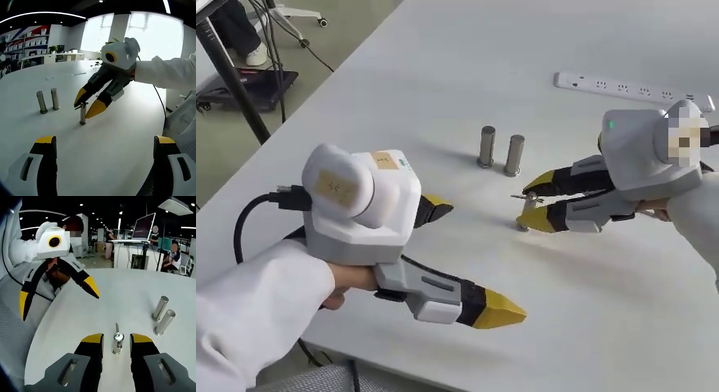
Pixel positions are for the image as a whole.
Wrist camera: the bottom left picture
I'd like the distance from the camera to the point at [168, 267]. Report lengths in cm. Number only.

150

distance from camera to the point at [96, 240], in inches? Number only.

168

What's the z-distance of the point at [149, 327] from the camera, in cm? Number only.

16

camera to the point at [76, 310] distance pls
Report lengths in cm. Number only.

23

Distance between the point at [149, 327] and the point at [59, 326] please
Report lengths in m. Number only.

0.21

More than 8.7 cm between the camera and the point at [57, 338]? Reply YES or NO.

YES

